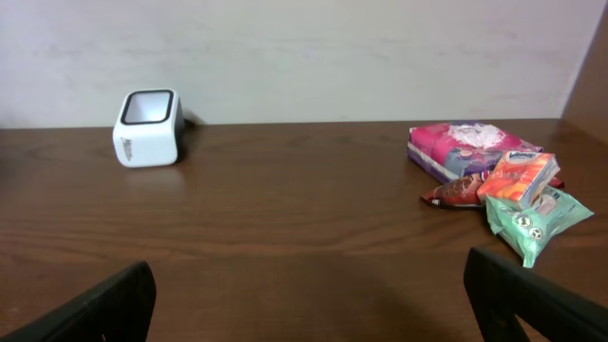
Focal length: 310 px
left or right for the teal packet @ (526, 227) Right
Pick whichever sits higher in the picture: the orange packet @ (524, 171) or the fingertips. The orange packet @ (524, 171)
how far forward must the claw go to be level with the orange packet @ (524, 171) Approx. 238 mm
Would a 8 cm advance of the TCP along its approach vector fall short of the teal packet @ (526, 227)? Yes
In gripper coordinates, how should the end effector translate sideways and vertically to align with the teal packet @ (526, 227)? 225 mm to the right / 109 mm down
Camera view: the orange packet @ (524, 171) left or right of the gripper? Right
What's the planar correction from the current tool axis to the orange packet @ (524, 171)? 246 mm to the right / 71 mm down
